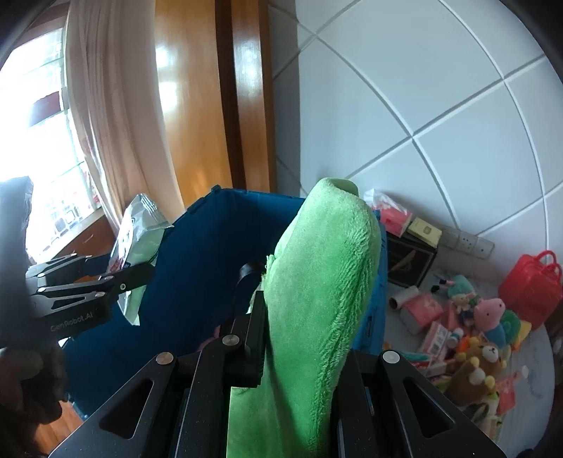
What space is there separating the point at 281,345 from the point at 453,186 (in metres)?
0.723

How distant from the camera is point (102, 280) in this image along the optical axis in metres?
0.118

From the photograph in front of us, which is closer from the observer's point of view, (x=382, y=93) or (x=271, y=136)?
(x=382, y=93)

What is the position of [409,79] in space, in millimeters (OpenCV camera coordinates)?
(363, -444, 384)

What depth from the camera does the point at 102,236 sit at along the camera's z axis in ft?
3.598

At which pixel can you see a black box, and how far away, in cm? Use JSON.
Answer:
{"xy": [410, 261], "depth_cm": 54.3}

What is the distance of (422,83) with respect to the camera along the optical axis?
37.2cm

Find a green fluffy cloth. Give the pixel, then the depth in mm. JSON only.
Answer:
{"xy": [324, 282], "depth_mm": 67}

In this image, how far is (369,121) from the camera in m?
0.522

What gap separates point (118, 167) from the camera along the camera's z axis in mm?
953

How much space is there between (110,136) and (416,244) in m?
1.474

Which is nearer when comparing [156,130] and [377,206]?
[377,206]

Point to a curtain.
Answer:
(105, 105)

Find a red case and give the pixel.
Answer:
[531, 289]

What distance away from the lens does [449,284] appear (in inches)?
20.44

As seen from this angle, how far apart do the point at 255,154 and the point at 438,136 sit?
0.570 metres

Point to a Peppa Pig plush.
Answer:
(493,313)

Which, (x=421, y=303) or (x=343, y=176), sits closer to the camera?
(x=421, y=303)

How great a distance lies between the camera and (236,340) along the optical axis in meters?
0.077

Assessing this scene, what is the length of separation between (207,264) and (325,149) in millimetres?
497

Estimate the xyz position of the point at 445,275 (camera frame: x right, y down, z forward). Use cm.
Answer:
(62.7, 12.8, 62.4)

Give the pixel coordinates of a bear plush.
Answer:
(482, 362)

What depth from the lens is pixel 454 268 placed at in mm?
626
